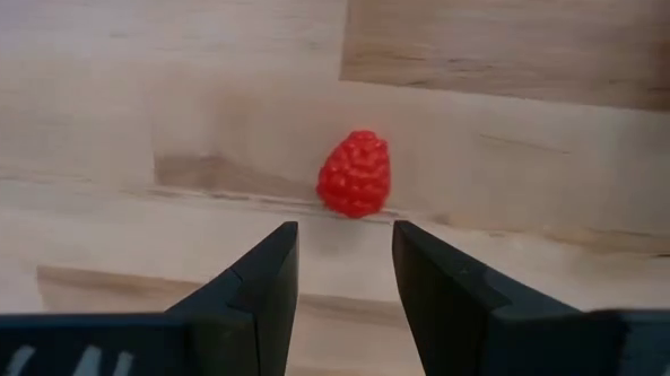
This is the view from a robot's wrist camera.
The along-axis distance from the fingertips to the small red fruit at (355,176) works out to 1 centimeter.
